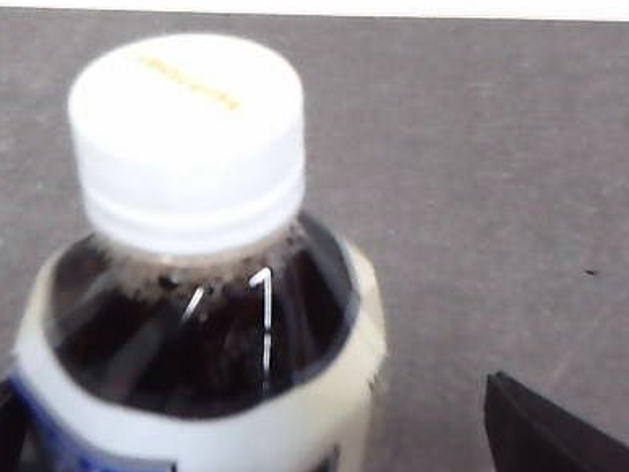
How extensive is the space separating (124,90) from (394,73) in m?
0.45

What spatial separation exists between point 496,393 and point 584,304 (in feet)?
0.84

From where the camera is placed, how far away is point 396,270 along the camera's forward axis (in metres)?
0.37

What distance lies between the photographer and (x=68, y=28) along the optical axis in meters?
0.56

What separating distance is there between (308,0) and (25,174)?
0.905ft

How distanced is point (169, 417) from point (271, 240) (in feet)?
0.09

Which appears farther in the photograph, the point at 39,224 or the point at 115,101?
the point at 39,224

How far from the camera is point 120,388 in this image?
99 mm

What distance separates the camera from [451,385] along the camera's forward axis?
1.047 feet

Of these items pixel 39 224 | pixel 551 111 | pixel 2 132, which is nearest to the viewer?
pixel 39 224

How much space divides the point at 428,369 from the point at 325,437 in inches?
8.85

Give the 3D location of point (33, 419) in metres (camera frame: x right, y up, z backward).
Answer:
(-0.043, -0.028, -0.110)

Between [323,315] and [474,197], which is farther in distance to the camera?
[474,197]

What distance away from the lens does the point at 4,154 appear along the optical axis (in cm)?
43.2

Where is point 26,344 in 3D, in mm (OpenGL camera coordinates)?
(-44, -17, -109)

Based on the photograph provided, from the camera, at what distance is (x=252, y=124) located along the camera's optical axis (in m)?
0.09

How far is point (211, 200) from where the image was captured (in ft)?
0.30

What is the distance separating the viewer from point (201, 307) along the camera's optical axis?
99 mm

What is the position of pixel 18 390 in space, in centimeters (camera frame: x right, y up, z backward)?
(-4.6, -2.4, -11.2)

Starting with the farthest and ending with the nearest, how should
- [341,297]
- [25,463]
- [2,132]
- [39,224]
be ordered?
[2,132]
[39,224]
[25,463]
[341,297]

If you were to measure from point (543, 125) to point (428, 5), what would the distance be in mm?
164

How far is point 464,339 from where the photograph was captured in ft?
1.11

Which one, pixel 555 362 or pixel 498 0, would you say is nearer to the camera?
pixel 555 362
